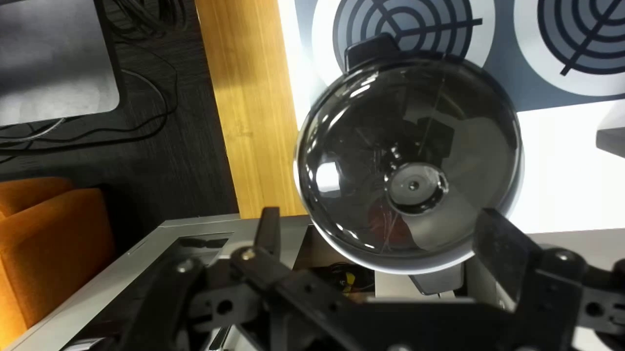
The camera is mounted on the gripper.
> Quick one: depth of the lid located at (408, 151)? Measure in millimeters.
172 mm
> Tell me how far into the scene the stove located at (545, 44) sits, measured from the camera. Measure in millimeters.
224 mm
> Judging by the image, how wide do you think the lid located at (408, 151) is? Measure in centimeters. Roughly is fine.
11 cm
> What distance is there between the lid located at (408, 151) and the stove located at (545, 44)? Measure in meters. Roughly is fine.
0.13 m
